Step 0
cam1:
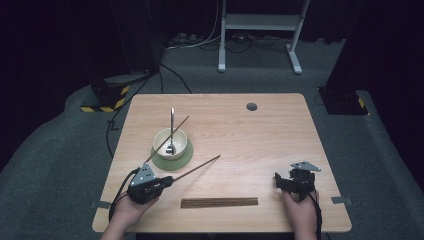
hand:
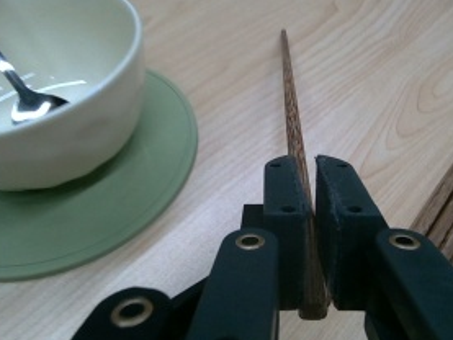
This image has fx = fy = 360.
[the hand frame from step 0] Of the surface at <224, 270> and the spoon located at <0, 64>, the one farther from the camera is the spoon located at <0, 64>.
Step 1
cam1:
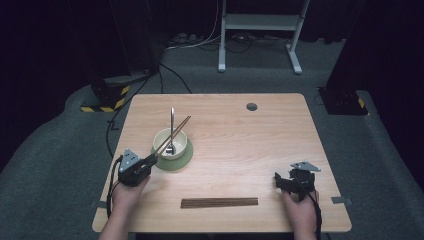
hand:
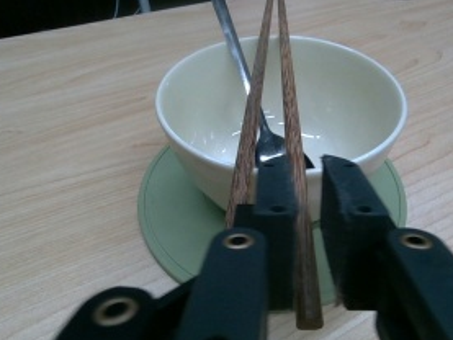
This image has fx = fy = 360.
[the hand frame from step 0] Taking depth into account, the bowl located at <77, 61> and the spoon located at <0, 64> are 39 mm apart.
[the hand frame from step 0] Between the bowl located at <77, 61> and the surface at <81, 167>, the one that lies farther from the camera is the bowl located at <77, 61>.
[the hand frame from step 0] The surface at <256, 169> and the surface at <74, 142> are 96 mm apart.
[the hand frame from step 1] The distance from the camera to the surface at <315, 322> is 77 mm.
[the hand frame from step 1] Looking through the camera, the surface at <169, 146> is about 249 mm away.
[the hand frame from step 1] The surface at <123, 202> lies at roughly 223 mm from the camera.
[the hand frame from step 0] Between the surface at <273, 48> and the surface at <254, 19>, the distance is 45 mm.
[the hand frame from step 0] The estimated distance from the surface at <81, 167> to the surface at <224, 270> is 133 mm.
